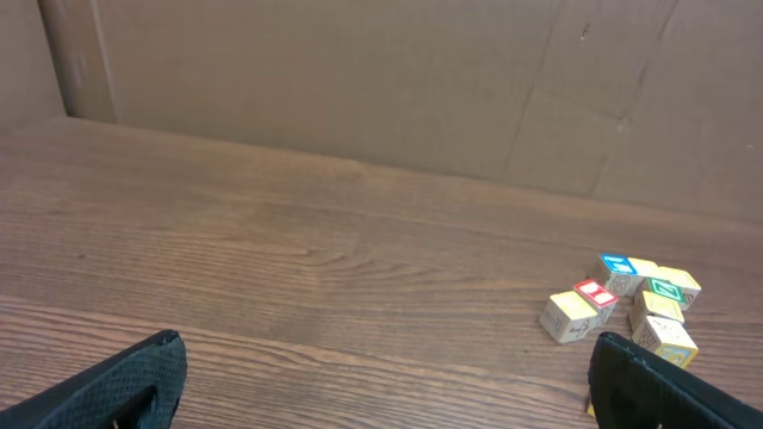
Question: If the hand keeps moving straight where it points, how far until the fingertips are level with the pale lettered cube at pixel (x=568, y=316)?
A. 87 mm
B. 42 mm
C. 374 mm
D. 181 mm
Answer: D. 181 mm

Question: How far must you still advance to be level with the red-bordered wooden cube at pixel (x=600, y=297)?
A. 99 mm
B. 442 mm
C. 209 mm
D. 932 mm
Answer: C. 209 mm

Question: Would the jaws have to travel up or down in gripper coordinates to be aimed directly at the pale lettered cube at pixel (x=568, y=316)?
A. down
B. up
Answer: A. down

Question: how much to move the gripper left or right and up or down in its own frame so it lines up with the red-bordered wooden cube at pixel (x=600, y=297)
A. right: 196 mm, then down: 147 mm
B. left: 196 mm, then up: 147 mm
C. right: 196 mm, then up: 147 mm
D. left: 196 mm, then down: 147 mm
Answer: A. right: 196 mm, then down: 147 mm

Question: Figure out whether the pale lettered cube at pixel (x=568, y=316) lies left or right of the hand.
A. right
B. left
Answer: A. right

